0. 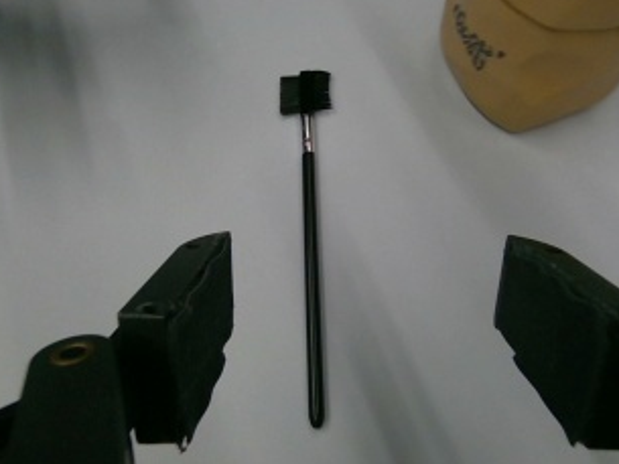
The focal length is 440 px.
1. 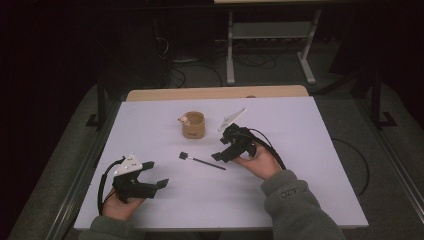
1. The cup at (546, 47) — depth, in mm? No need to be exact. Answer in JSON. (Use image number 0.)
{"value_mm": 155}
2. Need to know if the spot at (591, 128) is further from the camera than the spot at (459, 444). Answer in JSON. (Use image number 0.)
{"value": true}
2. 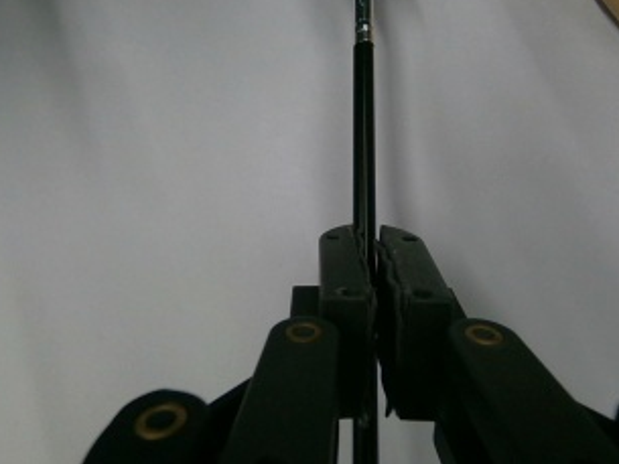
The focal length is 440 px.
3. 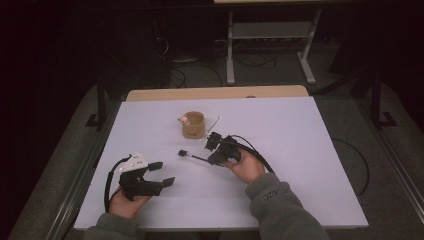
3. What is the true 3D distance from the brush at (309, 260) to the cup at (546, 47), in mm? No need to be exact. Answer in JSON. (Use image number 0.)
{"value_mm": 119}
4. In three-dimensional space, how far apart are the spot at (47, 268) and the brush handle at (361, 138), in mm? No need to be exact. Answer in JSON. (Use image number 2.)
{"value_mm": 112}
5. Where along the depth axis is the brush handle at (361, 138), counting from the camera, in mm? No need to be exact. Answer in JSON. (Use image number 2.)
{"value_mm": 100}
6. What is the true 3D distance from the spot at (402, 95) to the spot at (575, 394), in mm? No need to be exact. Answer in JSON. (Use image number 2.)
{"value_mm": 103}
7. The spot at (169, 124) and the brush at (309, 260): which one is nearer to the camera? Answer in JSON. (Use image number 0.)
{"value": "brush at (309, 260)"}
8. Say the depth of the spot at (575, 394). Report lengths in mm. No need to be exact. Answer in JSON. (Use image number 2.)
{"value_mm": 122}
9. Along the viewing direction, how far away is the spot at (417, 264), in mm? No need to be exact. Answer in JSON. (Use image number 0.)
{"value_mm": 180}
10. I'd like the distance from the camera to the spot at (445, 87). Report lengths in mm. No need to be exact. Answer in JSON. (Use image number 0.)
{"value_mm": 213}
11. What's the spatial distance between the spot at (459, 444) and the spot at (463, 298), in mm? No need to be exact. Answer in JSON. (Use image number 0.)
{"value_mm": 53}
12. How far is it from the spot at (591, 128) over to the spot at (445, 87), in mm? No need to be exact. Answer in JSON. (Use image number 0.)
{"value_mm": 69}
